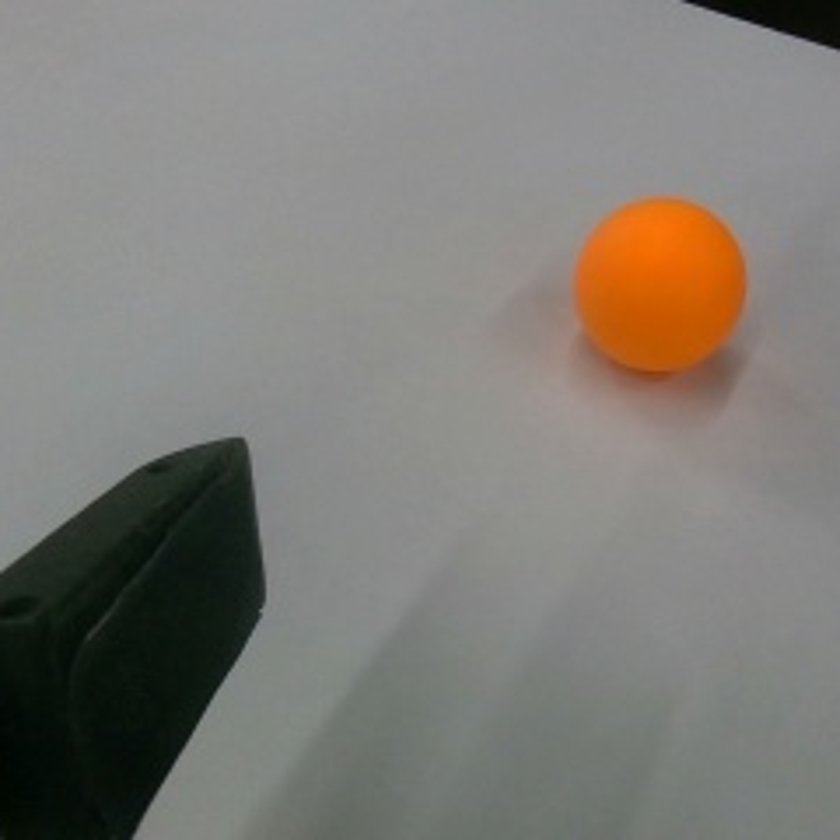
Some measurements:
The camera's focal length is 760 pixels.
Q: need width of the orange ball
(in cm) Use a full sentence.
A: The physical width of the orange ball comes out to 3.8 cm.
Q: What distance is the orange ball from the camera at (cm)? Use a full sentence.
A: The camera sees the orange ball at a depth of 16.3 cm.
